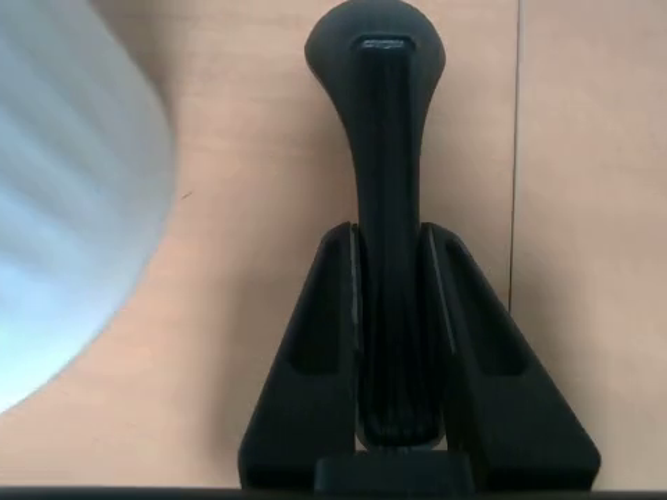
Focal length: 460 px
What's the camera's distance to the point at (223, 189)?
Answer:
That's 18.5 centimeters.
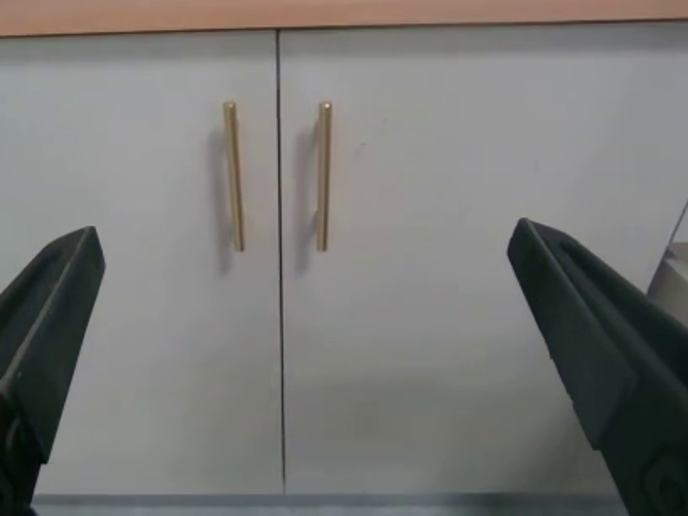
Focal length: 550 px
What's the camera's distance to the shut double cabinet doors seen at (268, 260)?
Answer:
That's 59.4 centimeters.
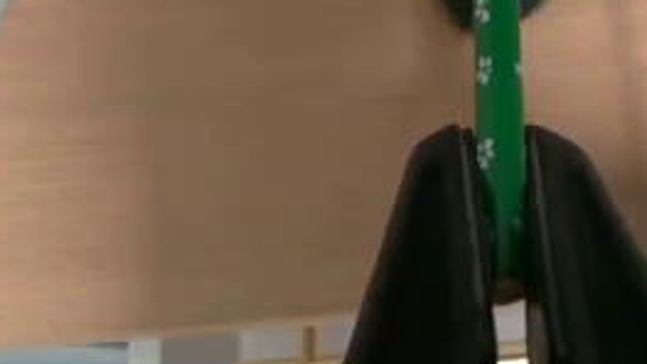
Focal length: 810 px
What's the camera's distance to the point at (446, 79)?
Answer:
That's 17.1 centimeters.
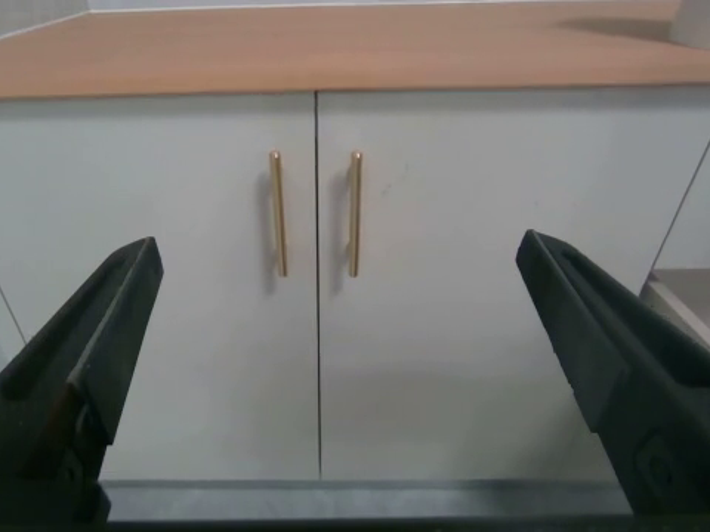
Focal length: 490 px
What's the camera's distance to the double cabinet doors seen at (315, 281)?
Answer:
That's 61.2 centimeters.
